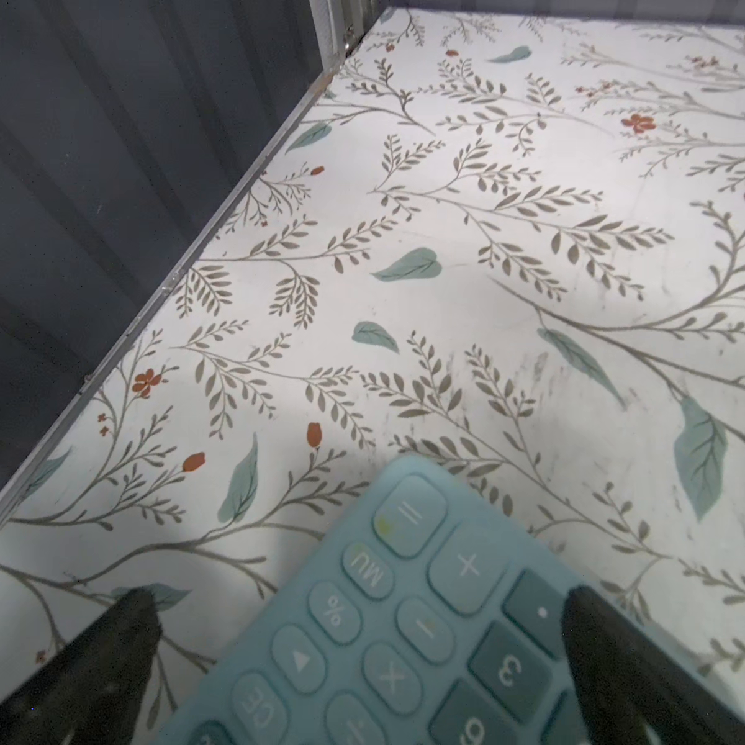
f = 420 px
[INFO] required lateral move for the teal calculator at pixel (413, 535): Right
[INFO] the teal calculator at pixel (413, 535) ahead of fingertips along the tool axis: 3 centimeters
